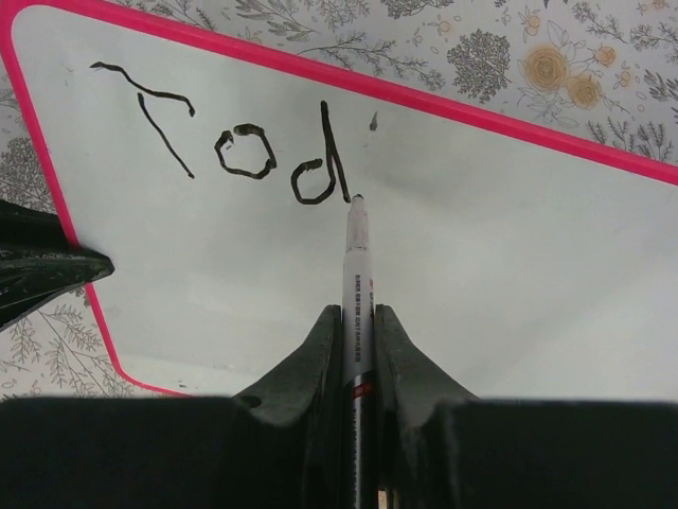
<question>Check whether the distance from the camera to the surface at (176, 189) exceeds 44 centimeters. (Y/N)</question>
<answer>N</answer>
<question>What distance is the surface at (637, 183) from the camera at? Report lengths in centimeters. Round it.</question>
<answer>17 centimeters</answer>
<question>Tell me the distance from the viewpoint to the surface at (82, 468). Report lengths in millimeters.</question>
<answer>32 millimeters</answer>
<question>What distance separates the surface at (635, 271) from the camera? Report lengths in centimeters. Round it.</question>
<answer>20 centimeters</answer>
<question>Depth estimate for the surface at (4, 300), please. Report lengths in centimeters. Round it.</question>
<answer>24 centimeters</answer>
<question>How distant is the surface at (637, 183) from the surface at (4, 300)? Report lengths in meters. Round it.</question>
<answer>0.29 meters</answer>
